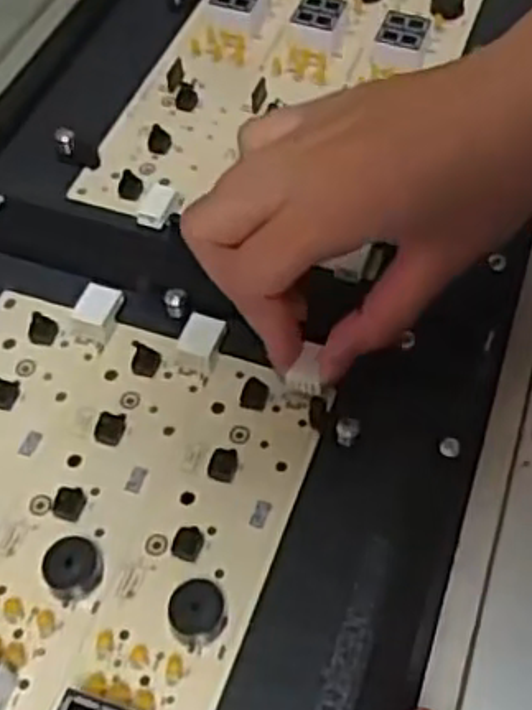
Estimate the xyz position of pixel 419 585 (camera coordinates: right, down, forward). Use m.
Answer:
(0.047, 0.069, 0.298)

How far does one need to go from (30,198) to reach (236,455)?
14.2 cm

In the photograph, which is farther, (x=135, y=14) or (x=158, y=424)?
(x=135, y=14)

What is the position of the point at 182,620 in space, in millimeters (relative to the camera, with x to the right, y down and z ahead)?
(-23, 75, 291)

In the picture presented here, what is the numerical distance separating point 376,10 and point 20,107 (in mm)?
178

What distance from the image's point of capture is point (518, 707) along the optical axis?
0.890 ft

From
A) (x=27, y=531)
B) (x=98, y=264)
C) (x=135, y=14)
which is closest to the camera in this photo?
(x=27, y=531)

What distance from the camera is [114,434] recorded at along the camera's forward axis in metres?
0.333

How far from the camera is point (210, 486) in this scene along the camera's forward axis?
1.056 feet

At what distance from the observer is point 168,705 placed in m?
0.288

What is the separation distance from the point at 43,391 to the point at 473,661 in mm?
169

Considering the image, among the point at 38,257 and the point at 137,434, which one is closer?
the point at 137,434

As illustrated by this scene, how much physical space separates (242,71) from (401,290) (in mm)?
179

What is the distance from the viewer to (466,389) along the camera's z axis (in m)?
0.324

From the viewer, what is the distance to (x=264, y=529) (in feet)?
1.031

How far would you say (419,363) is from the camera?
0.330m

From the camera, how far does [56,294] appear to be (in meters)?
0.366

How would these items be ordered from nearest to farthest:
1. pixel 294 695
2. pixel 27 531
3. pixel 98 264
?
pixel 294 695 < pixel 27 531 < pixel 98 264

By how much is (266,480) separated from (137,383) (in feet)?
0.195

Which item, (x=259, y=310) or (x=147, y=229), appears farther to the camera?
(x=147, y=229)

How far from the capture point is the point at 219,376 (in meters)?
0.345

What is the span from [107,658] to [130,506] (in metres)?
0.046

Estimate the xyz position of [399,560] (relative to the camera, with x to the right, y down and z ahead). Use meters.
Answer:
(0.042, 0.063, 0.303)
